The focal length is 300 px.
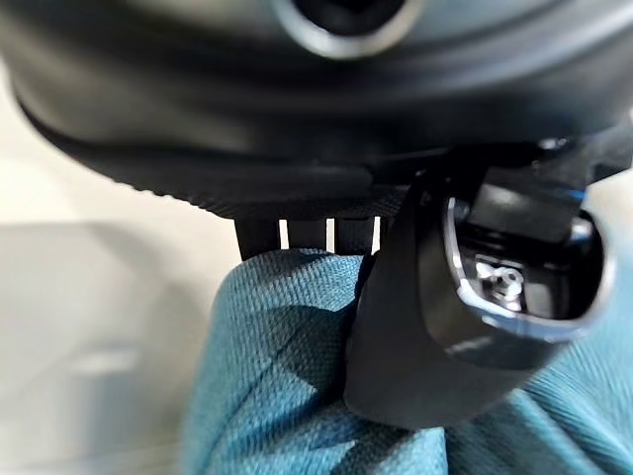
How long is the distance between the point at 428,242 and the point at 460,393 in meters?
0.035

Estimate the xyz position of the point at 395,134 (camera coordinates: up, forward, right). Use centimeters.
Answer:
(2.1, 5.5, 1.2)

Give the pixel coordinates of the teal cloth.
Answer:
(278, 376)

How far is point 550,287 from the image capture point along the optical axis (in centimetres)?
6.1

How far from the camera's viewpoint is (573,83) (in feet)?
0.155

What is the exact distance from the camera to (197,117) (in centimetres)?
5.3

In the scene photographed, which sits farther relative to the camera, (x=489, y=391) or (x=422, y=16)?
(x=489, y=391)

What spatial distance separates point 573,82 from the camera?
0.047 metres

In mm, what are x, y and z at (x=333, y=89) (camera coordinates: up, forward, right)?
(26, 49, 0)

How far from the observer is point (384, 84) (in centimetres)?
4.8

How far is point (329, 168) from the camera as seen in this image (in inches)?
2.47

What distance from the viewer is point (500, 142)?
0.190 feet

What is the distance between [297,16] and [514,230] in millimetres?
56

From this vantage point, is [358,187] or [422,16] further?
[358,187]

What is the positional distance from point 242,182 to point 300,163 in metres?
0.014

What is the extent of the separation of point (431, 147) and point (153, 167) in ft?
0.187

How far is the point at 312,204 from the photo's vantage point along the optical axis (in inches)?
3.29

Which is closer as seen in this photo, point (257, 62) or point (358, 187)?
point (257, 62)
